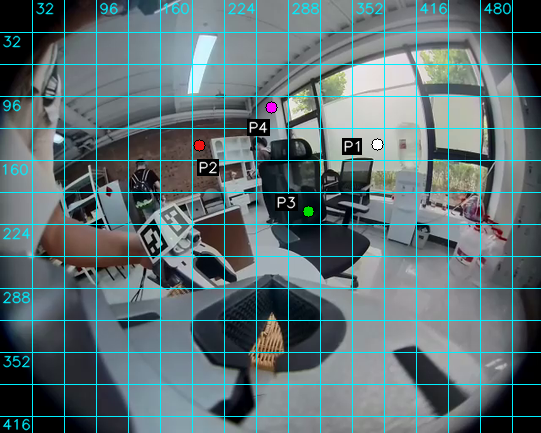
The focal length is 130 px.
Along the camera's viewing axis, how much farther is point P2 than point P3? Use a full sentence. Point P2 is farther from the camera than point P3 by 167cm.
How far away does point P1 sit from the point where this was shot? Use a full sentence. The range from the camera to point P1 is 150cm.
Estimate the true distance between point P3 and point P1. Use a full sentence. As the crow flies, point P3 to point P1 is 174cm.
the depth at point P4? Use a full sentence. As far as I can tell, point P4 is 249cm from the camera.
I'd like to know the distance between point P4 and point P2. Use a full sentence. The actual distance between point P4 and point P2 is close to 194cm.
